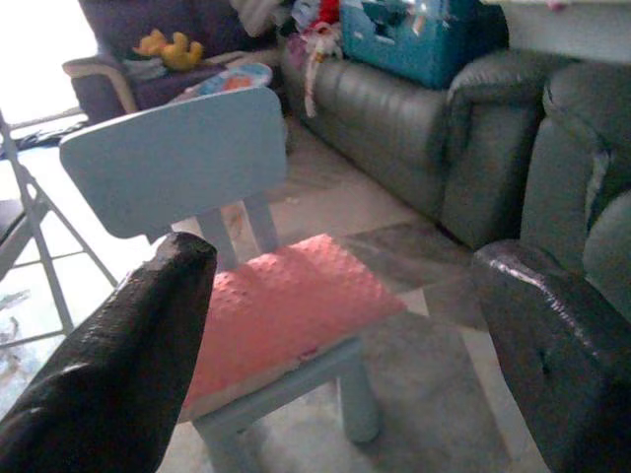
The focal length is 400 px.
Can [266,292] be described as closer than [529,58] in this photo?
Yes

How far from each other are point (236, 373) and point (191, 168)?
1.114 feet

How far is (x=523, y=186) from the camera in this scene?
3.083 ft

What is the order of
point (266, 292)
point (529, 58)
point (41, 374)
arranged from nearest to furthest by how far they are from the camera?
point (41, 374), point (266, 292), point (529, 58)

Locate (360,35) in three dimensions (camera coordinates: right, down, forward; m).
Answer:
(0.141, -0.672, 1.347)

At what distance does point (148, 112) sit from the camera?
2.034ft

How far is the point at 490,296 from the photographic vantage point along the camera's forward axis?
0.307 ft

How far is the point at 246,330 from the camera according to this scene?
618mm

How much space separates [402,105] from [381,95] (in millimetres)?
121

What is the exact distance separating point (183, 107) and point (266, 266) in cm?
30.4

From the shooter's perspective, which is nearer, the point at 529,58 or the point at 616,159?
the point at 616,159

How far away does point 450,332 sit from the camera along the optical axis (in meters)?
1.014

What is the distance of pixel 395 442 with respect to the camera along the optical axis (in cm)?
83.4

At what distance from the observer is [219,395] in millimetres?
562

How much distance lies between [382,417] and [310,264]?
40.2 cm

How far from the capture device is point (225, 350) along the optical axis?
59.4cm

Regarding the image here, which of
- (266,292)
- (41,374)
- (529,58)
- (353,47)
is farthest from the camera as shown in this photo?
(353,47)

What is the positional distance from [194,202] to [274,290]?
0.205 meters

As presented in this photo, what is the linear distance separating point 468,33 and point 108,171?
90.2 cm

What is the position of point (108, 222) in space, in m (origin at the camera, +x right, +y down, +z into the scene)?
(-0.335, -0.021, 0.641)

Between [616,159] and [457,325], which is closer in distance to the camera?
[616,159]

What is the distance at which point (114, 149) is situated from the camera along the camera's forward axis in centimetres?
61.4

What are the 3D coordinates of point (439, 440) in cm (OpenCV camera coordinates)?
(25.0, 42.6, 82.8)
